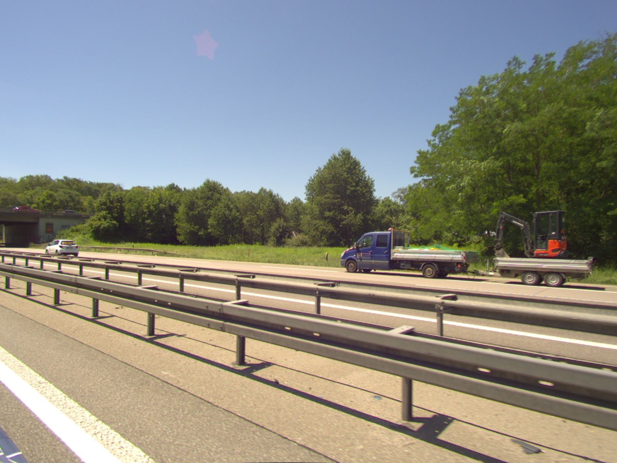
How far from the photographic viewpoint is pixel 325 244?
184 ft

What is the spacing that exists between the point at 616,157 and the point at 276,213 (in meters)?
61.4

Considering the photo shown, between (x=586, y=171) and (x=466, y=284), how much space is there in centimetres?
1267

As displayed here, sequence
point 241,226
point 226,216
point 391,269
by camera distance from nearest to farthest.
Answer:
point 391,269 < point 226,216 < point 241,226

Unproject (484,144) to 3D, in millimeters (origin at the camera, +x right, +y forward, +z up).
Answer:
(12644, 28418, 6105)

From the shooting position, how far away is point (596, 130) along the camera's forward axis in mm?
21911

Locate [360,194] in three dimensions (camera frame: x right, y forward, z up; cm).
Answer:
(734, 5505, 515)

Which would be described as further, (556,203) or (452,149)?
(556,203)

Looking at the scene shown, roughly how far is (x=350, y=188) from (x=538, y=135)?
106 ft

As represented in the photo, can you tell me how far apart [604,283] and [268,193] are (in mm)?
66212

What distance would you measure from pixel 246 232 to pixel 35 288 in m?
66.2

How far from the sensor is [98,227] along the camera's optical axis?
7534 cm

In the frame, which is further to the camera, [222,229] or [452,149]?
[222,229]

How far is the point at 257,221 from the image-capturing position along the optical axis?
76.4 metres

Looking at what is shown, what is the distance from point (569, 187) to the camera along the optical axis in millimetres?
26555

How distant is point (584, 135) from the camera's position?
72.5ft

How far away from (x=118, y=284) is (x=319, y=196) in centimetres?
4684

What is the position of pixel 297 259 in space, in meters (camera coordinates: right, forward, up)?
(-1.07, 35.50, -2.54)

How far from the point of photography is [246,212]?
78.3 m

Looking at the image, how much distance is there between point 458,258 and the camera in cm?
1795

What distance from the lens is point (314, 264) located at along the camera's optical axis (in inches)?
1147

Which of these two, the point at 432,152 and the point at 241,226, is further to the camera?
the point at 241,226

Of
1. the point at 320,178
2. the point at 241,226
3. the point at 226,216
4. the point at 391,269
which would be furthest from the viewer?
the point at 241,226
